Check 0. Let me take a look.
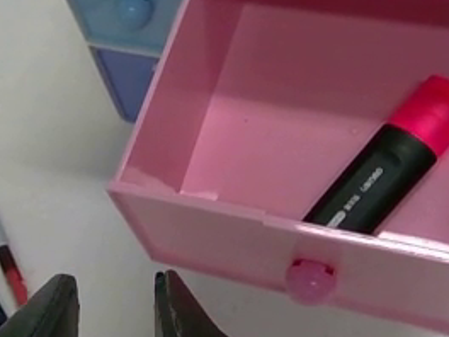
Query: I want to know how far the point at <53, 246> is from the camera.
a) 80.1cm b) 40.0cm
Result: b
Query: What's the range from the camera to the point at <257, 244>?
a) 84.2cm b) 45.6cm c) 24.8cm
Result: c
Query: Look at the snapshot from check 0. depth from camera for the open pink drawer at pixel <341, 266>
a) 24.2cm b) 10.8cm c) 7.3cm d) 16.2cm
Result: a
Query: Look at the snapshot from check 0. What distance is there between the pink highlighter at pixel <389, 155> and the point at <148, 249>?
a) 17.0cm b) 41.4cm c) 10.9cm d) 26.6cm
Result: c
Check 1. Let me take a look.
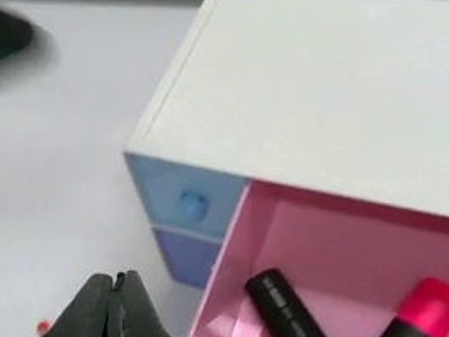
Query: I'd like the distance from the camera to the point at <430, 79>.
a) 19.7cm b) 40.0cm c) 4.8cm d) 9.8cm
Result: b
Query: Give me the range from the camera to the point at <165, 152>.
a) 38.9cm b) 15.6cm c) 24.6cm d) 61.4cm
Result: a
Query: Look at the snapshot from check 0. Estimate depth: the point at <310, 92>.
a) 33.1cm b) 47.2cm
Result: a
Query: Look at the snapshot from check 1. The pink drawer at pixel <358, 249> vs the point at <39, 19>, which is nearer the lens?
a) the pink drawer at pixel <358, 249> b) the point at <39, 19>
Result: a
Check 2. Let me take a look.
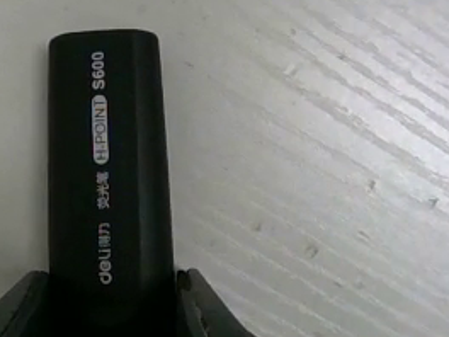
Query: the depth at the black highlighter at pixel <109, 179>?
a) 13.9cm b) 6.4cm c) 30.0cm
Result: a
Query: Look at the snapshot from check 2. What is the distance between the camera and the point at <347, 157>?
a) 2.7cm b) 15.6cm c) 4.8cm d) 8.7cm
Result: b
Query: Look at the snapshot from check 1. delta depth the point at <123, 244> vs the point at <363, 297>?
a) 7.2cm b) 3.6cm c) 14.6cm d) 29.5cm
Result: c
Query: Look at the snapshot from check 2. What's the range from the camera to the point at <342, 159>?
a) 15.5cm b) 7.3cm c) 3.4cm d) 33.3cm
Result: a
